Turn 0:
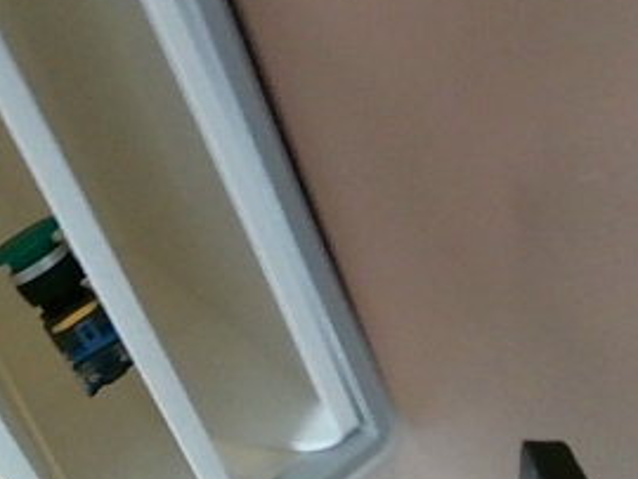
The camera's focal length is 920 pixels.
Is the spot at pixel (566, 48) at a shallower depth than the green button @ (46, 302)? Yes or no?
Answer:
Yes.
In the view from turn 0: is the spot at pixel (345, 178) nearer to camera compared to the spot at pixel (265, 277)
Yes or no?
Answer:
Yes.
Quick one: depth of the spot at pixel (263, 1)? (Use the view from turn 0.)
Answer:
Roughly 33.3 cm.
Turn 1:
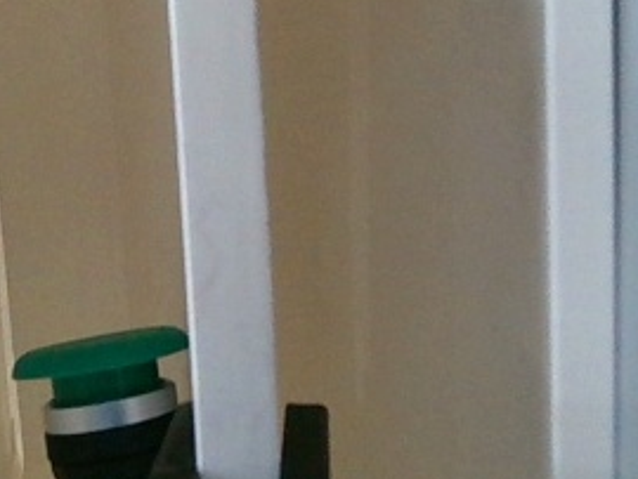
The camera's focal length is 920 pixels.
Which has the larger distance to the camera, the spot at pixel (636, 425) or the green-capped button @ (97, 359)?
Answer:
The farther one is the green-capped button @ (97, 359).
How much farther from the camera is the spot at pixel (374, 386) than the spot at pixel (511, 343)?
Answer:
About 10.2 cm further away.
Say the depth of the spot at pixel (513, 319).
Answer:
18.7 cm or so.
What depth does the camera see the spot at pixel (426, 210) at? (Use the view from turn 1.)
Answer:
Estimated at 23.2 cm.
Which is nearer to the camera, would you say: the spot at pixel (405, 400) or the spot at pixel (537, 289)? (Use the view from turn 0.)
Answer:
The spot at pixel (537, 289) is closest.
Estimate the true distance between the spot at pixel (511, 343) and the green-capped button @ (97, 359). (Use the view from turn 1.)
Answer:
Straight line: 8.7 cm.
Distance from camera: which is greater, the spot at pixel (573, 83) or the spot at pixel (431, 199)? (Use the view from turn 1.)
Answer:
The spot at pixel (431, 199) sits farther back.
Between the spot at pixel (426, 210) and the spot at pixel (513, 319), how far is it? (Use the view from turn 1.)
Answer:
About 5.2 cm.
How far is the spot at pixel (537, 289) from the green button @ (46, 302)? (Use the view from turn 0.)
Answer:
Roughly 23.7 cm in a straight line.
